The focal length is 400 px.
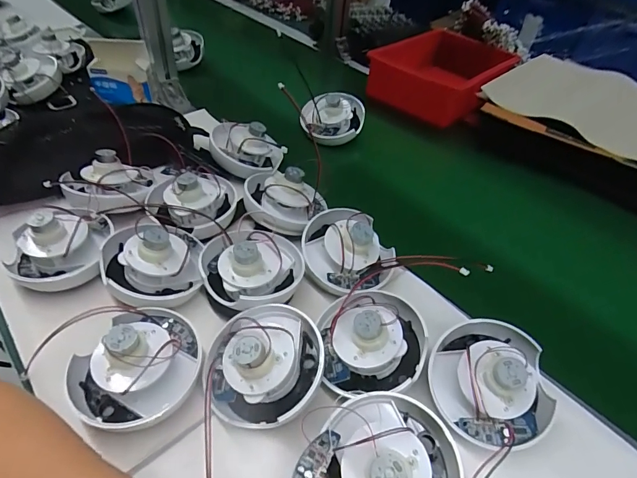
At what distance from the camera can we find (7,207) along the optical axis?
1.531ft

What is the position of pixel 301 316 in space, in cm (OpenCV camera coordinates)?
(-1.6, 7.2, 37.4)

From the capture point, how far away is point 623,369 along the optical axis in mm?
494

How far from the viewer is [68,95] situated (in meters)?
0.651

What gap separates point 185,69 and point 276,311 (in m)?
0.617

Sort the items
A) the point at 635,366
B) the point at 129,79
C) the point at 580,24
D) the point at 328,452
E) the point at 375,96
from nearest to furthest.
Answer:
the point at 328,452
the point at 635,366
the point at 129,79
the point at 375,96
the point at 580,24

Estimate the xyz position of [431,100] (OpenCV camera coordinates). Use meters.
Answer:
(0.208, -0.255, 0.738)

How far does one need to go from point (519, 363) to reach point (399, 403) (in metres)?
0.102

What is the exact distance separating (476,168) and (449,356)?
430 millimetres

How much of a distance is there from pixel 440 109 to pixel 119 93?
56.3 centimetres

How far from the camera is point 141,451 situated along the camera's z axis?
0.326 meters

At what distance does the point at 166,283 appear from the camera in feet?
1.326

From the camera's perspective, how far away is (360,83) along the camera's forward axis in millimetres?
919

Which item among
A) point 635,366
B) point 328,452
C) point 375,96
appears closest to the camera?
point 328,452

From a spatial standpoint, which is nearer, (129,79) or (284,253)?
(284,253)

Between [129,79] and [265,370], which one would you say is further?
[129,79]

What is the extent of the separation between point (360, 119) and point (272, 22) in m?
0.531

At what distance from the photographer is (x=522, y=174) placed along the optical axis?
66.7 centimetres

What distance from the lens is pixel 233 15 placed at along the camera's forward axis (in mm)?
1089

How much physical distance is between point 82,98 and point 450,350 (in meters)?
0.697

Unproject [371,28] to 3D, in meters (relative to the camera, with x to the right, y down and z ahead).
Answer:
(0.122, -0.479, 0.914)

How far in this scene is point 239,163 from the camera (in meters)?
0.533

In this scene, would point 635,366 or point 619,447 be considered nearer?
point 619,447
